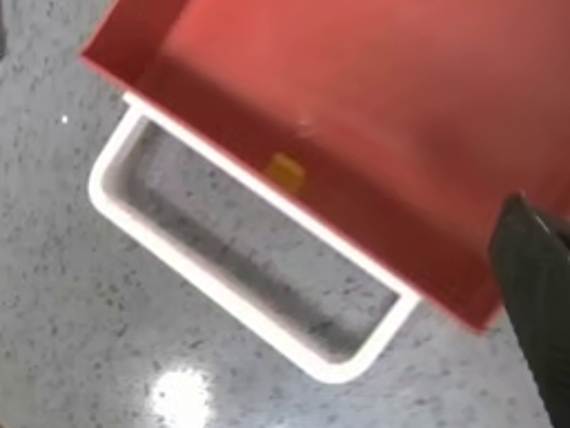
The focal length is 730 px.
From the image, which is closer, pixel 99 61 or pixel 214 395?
pixel 99 61

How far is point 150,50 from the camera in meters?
0.345

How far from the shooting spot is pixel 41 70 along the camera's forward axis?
0.369 metres

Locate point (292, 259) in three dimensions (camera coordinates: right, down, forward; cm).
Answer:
(0.2, 2.1, 33.9)

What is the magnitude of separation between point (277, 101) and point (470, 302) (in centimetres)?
12.5

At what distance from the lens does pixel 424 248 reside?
0.325 metres

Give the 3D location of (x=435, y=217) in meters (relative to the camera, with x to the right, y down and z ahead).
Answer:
(0.064, 0.002, 0.329)

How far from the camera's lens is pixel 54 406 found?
0.350 metres

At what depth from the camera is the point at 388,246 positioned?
12.88 inches

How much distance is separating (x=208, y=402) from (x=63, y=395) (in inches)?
2.99

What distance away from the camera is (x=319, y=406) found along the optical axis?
13.03 inches

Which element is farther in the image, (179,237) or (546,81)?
(179,237)

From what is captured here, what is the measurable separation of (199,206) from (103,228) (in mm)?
51

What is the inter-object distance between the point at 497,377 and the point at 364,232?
0.083 meters

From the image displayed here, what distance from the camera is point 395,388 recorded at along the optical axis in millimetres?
327

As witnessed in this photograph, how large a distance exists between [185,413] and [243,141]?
132 mm

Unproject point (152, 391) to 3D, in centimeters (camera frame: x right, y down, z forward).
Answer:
(-6.5, 8.6, 34.3)

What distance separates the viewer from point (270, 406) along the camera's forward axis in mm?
334

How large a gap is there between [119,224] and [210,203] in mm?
49

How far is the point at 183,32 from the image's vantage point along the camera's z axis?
35.5 centimetres
